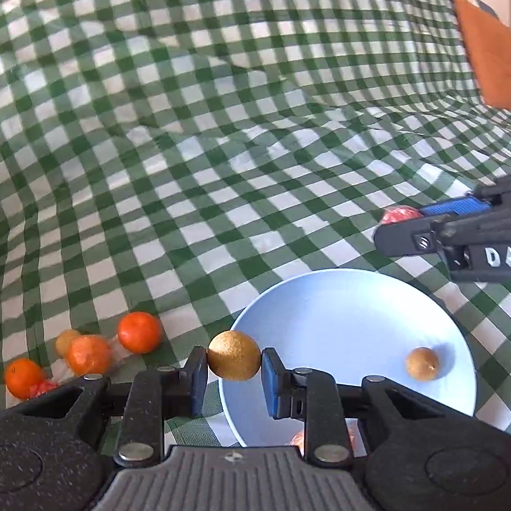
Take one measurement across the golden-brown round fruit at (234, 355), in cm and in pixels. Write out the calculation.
Real size: about 2.3 cm
Opposite edges: (234, 330), (234, 380)
Apparent size = 380 - 330 = 50 px
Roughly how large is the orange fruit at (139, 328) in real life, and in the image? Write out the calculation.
Real size: about 3.6 cm
Opposite edges: (139, 311), (139, 353)
Apparent size = 353 - 311 = 42 px
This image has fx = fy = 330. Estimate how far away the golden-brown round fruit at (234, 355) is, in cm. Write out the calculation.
Depth = focal length * real size / apparent size = 330 * 2.3 / 50 = 15.2 cm
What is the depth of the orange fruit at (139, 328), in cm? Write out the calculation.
Depth = focal length * real size / apparent size = 330 * 3.6 / 42 = 28.3 cm
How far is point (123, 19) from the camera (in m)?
0.404
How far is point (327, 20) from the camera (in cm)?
53.9
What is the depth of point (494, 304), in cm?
27.0
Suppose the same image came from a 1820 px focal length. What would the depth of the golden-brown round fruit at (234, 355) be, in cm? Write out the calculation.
Depth = focal length * real size / apparent size = 1820 * 2.3 / 50 = 83.7 cm
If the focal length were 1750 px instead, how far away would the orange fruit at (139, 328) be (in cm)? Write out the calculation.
Depth = focal length * real size / apparent size = 1750 * 3.6 / 42 = 150.0 cm
